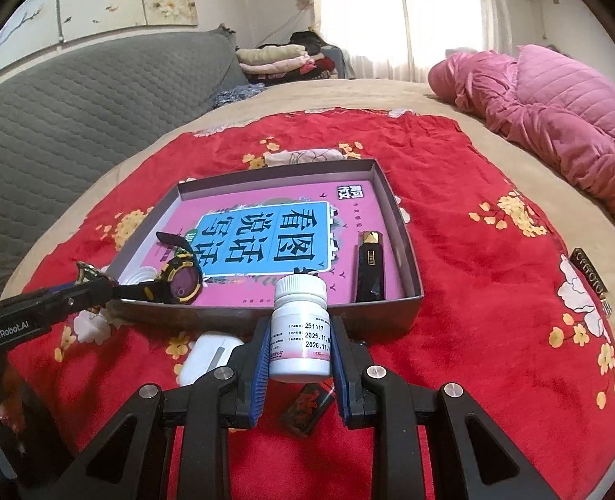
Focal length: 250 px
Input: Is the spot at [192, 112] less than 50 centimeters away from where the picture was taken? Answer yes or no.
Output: no
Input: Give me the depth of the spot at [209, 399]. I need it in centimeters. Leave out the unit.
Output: 6
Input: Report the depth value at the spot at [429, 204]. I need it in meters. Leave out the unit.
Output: 0.28
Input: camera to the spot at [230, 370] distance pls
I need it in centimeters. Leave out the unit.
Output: 8
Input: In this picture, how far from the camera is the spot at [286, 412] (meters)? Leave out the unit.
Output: 0.14
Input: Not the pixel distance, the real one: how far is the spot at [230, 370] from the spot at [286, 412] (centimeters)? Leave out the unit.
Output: 9
